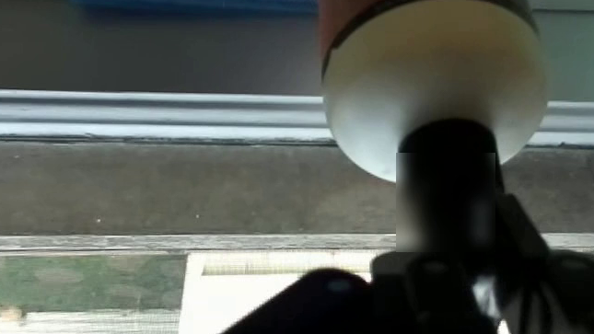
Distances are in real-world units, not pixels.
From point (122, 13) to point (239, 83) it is 2.5 in.
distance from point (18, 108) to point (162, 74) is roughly 2.3 in
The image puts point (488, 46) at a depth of 6.4 in.
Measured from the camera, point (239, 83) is 11.3 in away.
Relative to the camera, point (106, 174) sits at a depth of 14.5 in.
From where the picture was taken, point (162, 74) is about 11.4 in away.
